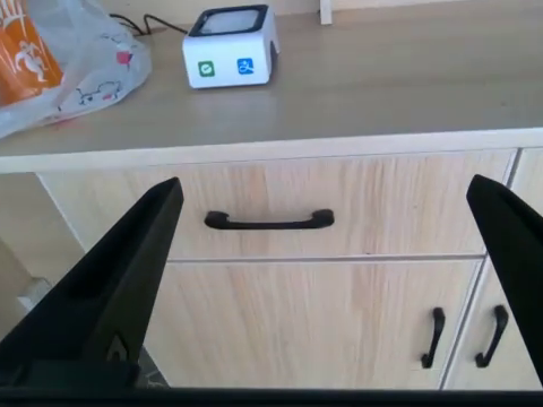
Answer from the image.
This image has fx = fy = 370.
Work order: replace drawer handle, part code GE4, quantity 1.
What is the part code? The part code is GE4.
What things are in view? A plastic bag, a small white device with a cable behind it, a countertop, a wooden cabinet with black handles, and black gripper fingers.
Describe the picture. A black gripper faces a light wood cabinet with a drawer and doors, with a plastic bag and a small white boxy device on the countertop above.
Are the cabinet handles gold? No, they are black.
How much distance separates the camera from the scanner at (232, 48)? 336 mm
Depth reading at the surface at (29, 224)? 1063 mm
